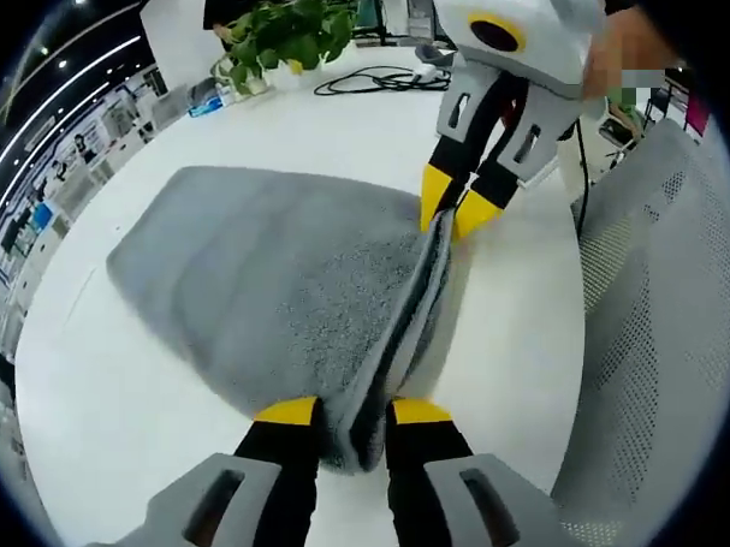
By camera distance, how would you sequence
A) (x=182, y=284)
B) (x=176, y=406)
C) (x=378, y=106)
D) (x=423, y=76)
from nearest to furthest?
1. (x=176, y=406)
2. (x=182, y=284)
3. (x=378, y=106)
4. (x=423, y=76)

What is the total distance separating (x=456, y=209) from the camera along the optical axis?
0.505 feet

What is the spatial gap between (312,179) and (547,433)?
0.26 meters

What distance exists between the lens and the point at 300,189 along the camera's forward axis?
0.683 ft

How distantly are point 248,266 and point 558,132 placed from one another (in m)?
0.21

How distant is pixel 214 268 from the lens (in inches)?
6.52

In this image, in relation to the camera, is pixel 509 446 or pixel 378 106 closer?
pixel 509 446

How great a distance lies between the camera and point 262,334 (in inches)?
5.35

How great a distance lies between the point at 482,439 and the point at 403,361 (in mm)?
64

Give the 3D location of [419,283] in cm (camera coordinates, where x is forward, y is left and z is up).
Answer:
(14.7, -3.1, -0.5)

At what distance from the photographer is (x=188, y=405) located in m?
0.12

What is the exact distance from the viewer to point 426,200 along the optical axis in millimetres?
165

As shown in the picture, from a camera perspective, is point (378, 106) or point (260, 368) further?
point (378, 106)

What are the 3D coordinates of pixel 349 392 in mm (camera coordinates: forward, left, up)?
(115, 8, -58)

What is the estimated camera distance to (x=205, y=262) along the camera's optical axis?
17.0 cm

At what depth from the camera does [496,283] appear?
0.15 m

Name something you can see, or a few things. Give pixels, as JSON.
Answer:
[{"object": "round white table", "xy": [130, 399]}, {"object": "grey mesh office chair", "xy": [662, 340]}, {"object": "leafy green potted plant", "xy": [283, 37]}]

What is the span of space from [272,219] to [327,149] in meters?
0.14
